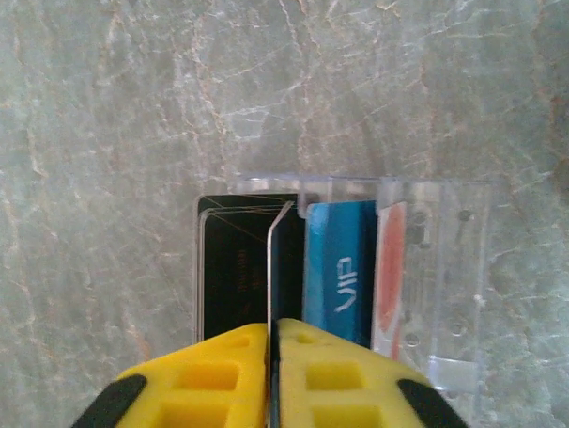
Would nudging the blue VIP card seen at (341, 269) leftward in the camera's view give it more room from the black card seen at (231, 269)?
no
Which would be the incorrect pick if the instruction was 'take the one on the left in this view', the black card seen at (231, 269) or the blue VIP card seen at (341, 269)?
the blue VIP card
